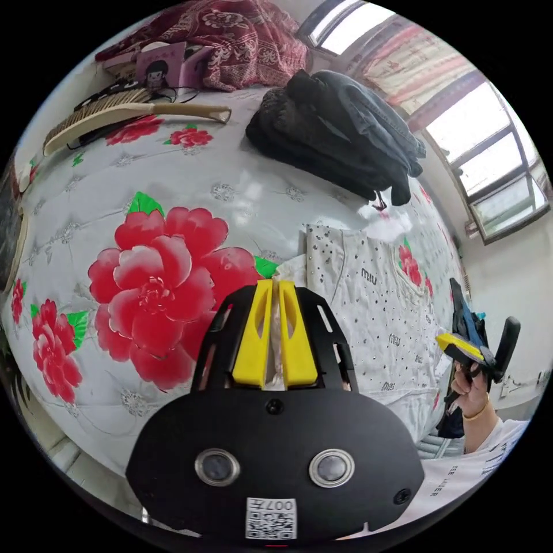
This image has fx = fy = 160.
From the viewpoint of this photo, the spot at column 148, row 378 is 0.112 m away.
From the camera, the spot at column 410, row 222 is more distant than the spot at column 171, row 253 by 0.316 m.
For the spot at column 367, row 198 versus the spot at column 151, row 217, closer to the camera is the spot at column 151, row 217.
